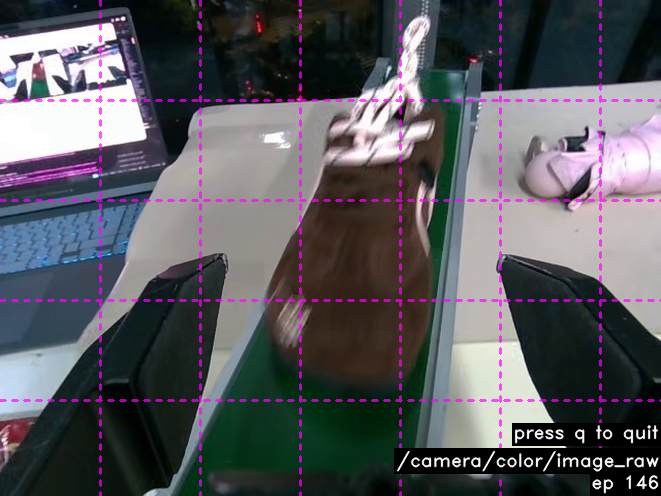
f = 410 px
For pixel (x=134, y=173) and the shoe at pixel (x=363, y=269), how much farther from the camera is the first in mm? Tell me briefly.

by 393 mm

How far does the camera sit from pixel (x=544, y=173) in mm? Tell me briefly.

Around 343 mm.

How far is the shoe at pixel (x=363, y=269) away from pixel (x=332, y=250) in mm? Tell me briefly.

approx 15 mm

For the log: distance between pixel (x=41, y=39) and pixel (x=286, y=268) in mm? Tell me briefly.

approx 530 mm

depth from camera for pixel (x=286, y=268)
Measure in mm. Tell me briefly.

Approximately 164 mm.

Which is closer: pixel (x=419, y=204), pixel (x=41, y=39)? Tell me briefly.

I'd say pixel (x=419, y=204).

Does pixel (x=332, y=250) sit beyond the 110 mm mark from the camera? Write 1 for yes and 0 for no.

1

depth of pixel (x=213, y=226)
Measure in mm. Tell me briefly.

It's roughly 369 mm from the lens.

